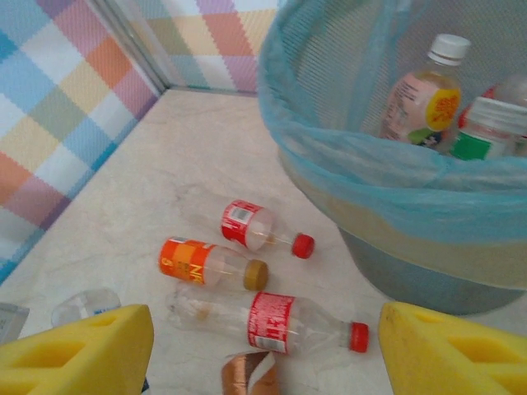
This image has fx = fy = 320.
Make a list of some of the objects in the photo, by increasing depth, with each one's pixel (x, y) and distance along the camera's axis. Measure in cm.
blue trash bag: [328, 69]; 29.4 cm
clear plastic bottle: [422, 106]; 31.2 cm
clear plastic bottle: [287, 325]; 34.7 cm
clear plastic bottle: [198, 262]; 42.9 cm
clear plastic bottle: [255, 226]; 43.2 cm

